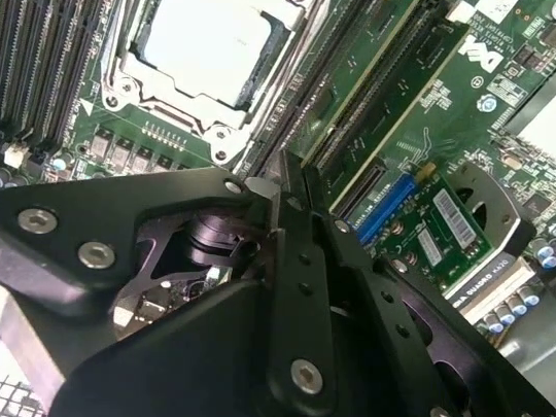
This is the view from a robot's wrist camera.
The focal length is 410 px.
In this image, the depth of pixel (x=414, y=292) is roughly 11.5 centimetres.
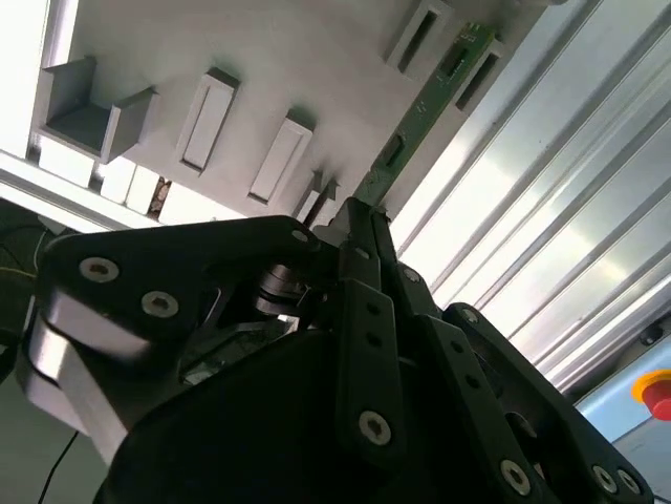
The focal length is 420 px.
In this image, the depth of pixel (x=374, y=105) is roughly 23.1 centimetres.
